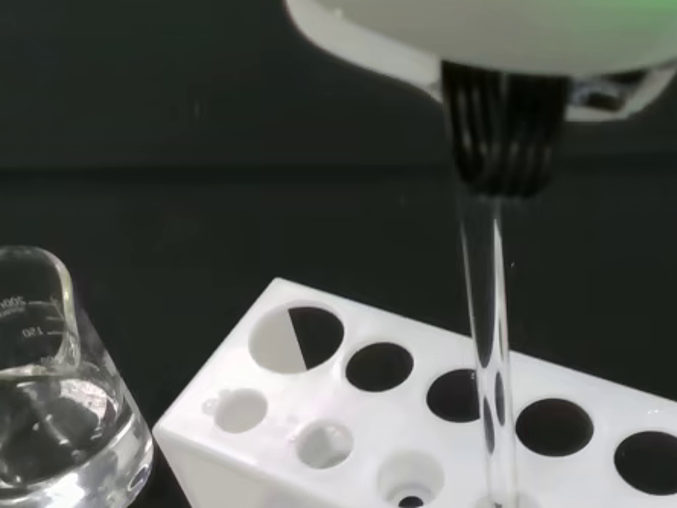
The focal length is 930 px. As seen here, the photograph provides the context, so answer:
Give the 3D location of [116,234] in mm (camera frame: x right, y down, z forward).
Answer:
(-118, -10, 498)

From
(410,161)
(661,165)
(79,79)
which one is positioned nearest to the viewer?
(661,165)

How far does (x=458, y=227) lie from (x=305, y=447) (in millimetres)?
211

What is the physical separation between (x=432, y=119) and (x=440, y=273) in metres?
0.123

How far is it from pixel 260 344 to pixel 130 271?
18.5 centimetres

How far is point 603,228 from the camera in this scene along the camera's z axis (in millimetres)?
440

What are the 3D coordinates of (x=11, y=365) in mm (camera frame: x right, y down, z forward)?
(-130, 45, 375)

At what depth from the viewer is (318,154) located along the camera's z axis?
0.520 metres

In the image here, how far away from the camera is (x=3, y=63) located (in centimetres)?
65.2

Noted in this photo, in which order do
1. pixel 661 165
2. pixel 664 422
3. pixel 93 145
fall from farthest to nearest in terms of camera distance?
pixel 93 145 > pixel 661 165 > pixel 664 422

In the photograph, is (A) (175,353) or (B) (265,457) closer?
(B) (265,457)

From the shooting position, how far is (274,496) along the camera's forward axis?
317 mm

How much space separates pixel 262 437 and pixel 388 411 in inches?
1.50

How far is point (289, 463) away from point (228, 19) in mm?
445

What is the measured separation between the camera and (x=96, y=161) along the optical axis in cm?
54.9

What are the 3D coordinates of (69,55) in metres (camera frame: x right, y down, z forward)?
(-0.182, -0.134, 0.644)

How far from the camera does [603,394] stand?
266mm

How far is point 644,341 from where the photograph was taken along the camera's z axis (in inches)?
15.28

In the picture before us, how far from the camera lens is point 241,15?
2.119 ft

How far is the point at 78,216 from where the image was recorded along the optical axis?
51.5 cm

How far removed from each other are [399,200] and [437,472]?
24.0cm

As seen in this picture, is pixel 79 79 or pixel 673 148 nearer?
pixel 673 148

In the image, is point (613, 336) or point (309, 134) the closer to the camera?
point (613, 336)
